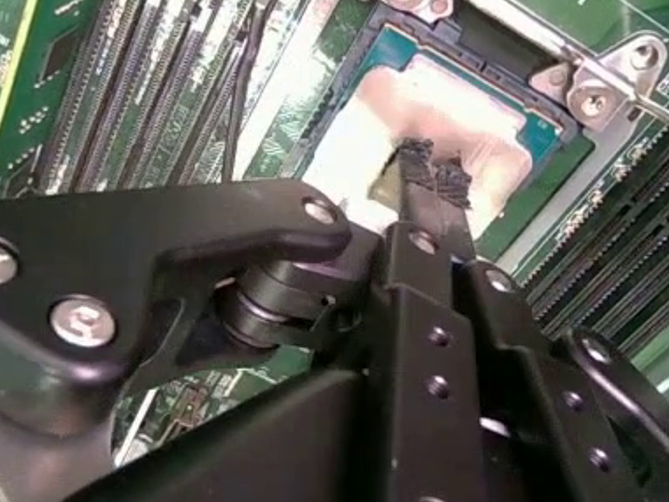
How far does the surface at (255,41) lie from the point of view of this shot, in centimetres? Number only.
14.9
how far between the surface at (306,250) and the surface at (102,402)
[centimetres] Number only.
4.3
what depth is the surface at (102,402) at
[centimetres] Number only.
7.1
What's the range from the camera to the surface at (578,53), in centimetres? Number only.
14.0
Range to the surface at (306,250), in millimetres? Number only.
106
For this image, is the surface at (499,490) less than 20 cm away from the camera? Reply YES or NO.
YES
